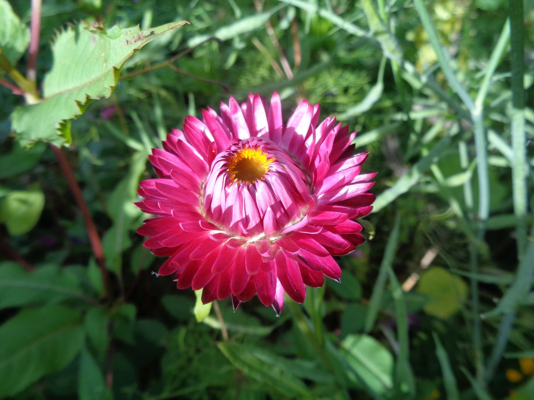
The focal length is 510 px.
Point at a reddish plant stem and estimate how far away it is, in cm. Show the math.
Pixel: (85, 216)
Opposite edges: (51, 143), (109, 297)
Apparent size = √((109 - 51)² + (297 - 143)²) = 165 px
Actual size ≈ 5.5 cm
Depth = focal length × actual size / apparent size = 510 × 5.5 / 165 = 17.0 cm
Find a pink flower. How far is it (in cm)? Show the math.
Pixel: (256, 201)
Opposite edges: (137, 230), (374, 174)
Apparent size = √((374 - 137)² + (230 - 174)²) = 244 px
Actual size ≈ 5.4 cm
Depth = focal length × actual size / apparent size = 510 × 5.4 / 244 = 11.3 cm
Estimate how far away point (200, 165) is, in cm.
12.0
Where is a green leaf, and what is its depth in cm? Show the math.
Pixel: (80, 78)
Opposite edges: (19, 137), (184, 21)
Apparent size = √((184 - 19)² + (137 - 21)²) = 202 px
Actual size ≈ 4.8 cm
Depth = focal length × actual size / apparent size = 510 × 4.8 / 202 = 12.1 cm
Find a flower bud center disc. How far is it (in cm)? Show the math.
Pixel: (248, 165)
Opposite edges: (226, 170), (273, 159)
Apparent size = √((273 - 226)² + (170 - 159)²) = 48 px
Actual size ≈ 1.1 cm
Depth = focal length × actual size / apparent size = 510 × 1.1 / 48 = 11.7 cm
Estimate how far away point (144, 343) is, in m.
0.18
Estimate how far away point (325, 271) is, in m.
0.10
